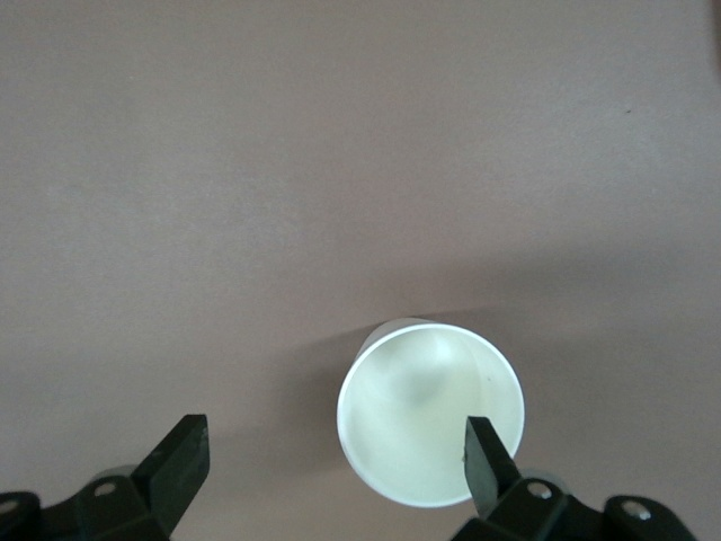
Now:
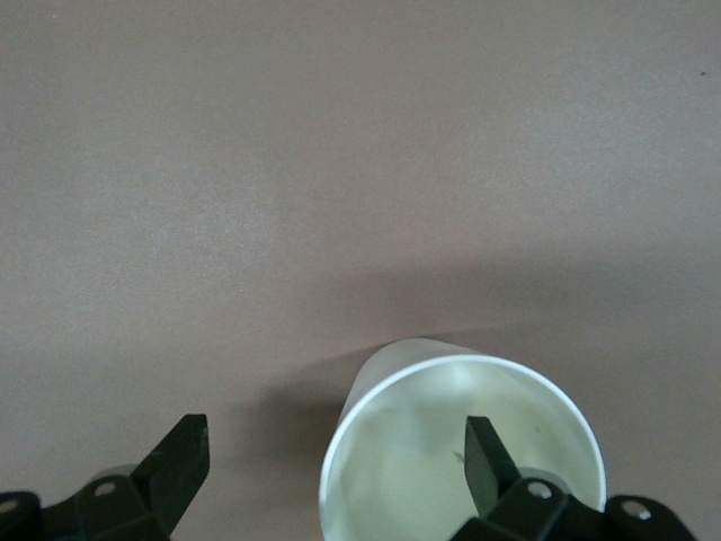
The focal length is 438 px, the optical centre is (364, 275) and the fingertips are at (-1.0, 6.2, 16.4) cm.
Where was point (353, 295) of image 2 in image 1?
[359, 285]
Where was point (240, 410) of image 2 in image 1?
[265, 383]
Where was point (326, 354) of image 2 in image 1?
[337, 331]
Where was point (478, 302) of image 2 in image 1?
[455, 290]
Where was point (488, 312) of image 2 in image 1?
[463, 297]
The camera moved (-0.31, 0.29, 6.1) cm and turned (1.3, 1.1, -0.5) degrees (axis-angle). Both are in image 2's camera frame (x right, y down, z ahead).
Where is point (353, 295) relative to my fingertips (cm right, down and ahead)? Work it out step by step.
In image 1: (359, 285)
Lens distortion: small
Without the rotation = (359, 285) rotated by (-1.3, -1.1, 0.5) degrees = (350, 295)
Shift in x = 350 - 353 = -3 px, too small to triangulate
Estimated depth ≈ 19.6 cm
Right of the camera = (x - centre x) × depth / focal length = (353 - 364) × 19.6 / 438 = -0.5 cm
Down from the camera = (y - centre y) × depth / focal length = (295 - 275) × 19.6 / 438 = 0.9 cm
Offset = (right, down, depth) - fingertips = (-0.5, 0.9, 19.6) - (-1.0, 6.2, 16.4) = (0.5, -5.3, 3.2) cm
Would closing now pinch that exact spot? no
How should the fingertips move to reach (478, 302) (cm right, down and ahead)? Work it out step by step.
In image 1: (455, 290)
Lens distortion: small
Without the rotation = (455, 290) rotated by (-1.3, -1.1, 0.5) degrees = (446, 301)
Shift in x = 446 - 478 = -32 px
Pixels from centre = 446 - 364 = 82 px
Depth = (focal length × move right - pixels from centre × move ahead) / shift = (438 × (-0.31) - 82 × 6.1) / (-32) = (-135.78 - 500.2) / (-32) = -635.98 / (-32) = 19.9 cm
Right of the camera = (x - centre x) × depth / focal length = (478 - 364) × 19.9 / 438 = 5.2 cm
Down from the camera = (y - centre y) × depth / focal length = (302 - 275) × 19.9 / 438 = 1.2 cm
Offset = (right, down, depth) - fingertips = (5.2, 1.2, 19.9) - (-1.0, 6.2, 16.4) = (6.2, -5.0, 3.5) cm
Would closing now pinch that exact spot? no
